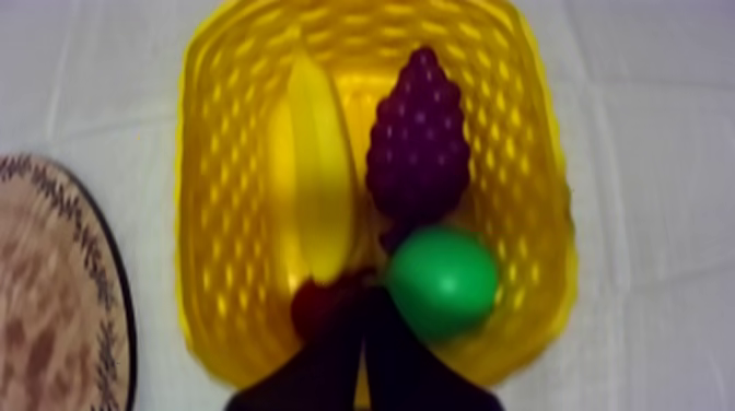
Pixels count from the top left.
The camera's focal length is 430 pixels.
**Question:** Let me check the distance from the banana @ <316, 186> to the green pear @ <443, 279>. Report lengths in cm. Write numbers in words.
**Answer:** ten centimetres

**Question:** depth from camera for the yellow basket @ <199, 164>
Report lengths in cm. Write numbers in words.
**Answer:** nineteen centimetres

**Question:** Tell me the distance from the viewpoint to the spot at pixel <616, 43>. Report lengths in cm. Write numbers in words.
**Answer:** thirty-one centimetres

